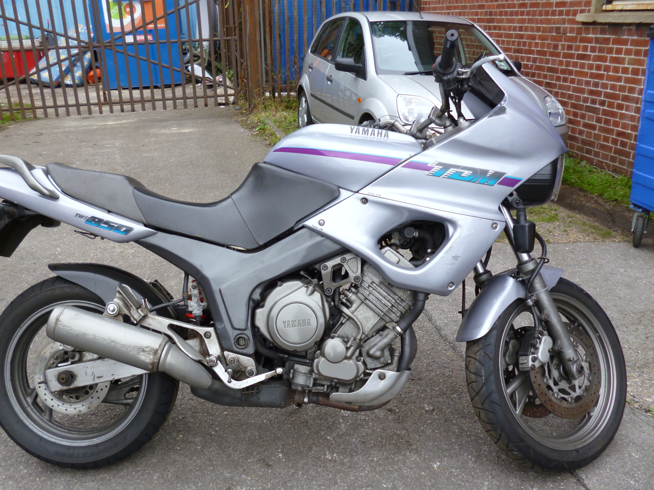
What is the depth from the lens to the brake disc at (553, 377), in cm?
182.2
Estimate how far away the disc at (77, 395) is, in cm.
184.0
